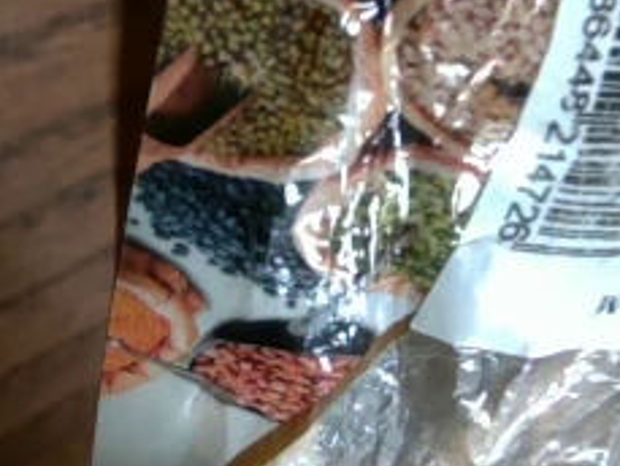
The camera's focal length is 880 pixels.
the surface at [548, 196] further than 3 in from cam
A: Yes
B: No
A
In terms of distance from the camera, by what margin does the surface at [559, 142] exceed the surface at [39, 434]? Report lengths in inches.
1.0 in
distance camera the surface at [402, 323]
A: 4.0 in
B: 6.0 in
A
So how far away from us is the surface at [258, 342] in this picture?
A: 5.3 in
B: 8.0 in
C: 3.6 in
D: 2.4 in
C
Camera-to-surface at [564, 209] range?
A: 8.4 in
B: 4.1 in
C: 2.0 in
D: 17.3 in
B
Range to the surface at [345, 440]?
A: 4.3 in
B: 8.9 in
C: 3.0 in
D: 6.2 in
A
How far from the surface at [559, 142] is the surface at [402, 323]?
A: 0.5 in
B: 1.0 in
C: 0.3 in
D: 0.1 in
B
